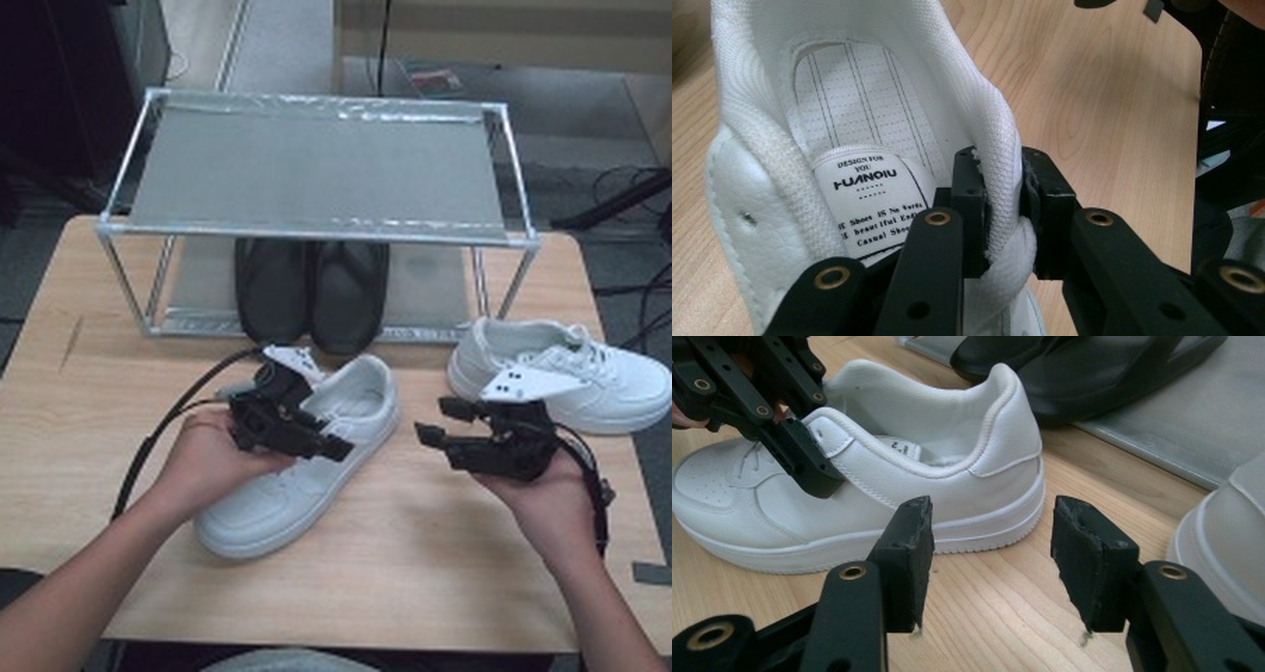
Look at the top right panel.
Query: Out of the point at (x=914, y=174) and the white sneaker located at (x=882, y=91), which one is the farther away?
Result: the white sneaker located at (x=882, y=91)
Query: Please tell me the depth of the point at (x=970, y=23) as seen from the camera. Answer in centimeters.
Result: ~23.1 centimeters
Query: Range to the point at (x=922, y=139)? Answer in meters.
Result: ~0.155 meters
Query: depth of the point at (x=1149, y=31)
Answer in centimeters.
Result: ~32.8 centimeters
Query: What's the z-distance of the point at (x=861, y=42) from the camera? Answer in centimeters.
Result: ~16.3 centimeters
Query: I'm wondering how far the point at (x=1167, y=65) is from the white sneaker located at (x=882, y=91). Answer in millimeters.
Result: ~306 millimeters
